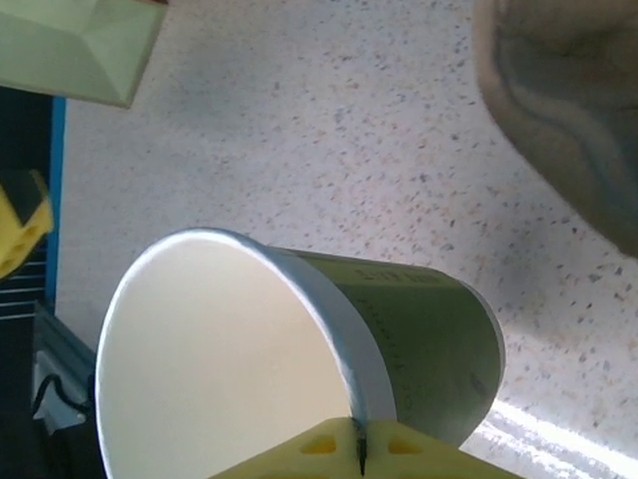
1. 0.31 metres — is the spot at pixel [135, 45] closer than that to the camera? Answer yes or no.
No.
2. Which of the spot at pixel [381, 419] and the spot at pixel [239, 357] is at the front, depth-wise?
spot at pixel [381, 419]
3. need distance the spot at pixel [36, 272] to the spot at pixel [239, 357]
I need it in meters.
0.675
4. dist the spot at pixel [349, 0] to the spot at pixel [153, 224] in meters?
0.274
